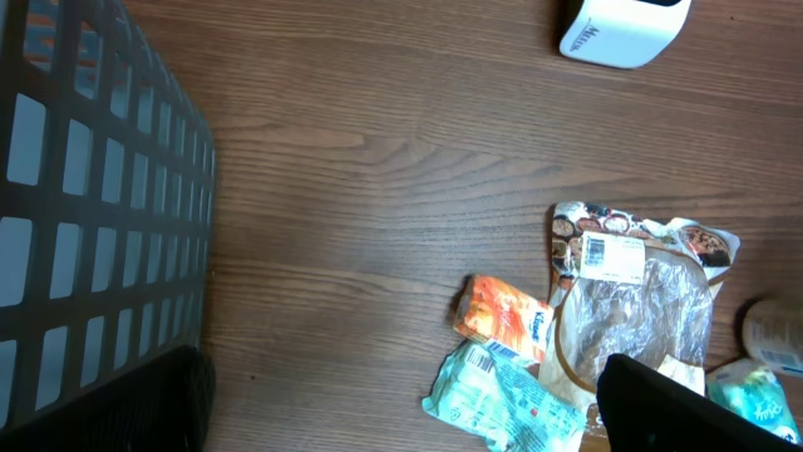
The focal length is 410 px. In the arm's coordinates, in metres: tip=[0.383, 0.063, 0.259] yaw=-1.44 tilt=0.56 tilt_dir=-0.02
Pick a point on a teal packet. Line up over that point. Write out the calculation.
Teal packet: pixel (489, 399)
Spot straight below the gripper: (372, 294)
Offset right in the image ≈ 0.099 m
Offset up in the image ≈ -0.085 m
Image right, in the arm's axes = (cos(yaw), sin(yaw)) = (cos(-1.44), sin(-1.44)) = (0.130, -0.991)
Image up, in the arm's axes = (-sin(yaw), cos(yaw)) = (0.991, 0.130)
Move = offset right × image right + offset up × image up = 0.099 × (0.130, -0.991) + (-0.085) × (0.991, 0.130) = (-0.071, -0.109) m
New position = tip + move = (0.383, 0.063) + (-0.071, -0.109) = (0.312, -0.046) m
Length of the move = √((-0.071)² + (-0.109)²) = 0.130 m
Lined up already (within 0.02 m)? 0.130 ≥ 0.02, so no
